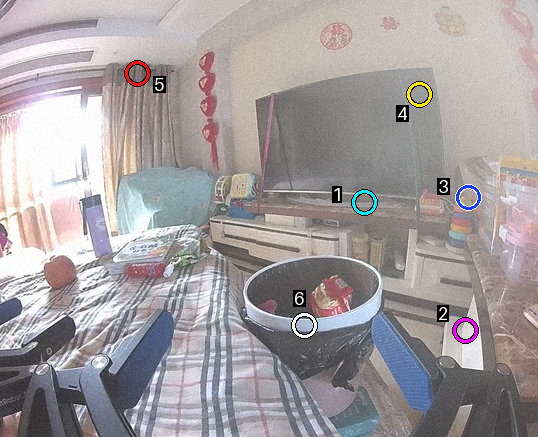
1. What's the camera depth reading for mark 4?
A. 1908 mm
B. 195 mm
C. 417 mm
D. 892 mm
D.
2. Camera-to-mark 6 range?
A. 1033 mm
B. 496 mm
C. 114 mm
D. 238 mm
D.
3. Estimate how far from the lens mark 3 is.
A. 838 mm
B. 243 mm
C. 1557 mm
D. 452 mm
A.
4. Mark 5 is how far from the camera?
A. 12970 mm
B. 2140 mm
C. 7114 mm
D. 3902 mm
B.
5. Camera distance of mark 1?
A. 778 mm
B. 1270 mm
B.
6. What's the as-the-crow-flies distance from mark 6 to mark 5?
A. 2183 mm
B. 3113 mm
B.
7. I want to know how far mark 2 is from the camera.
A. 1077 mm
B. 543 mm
B.
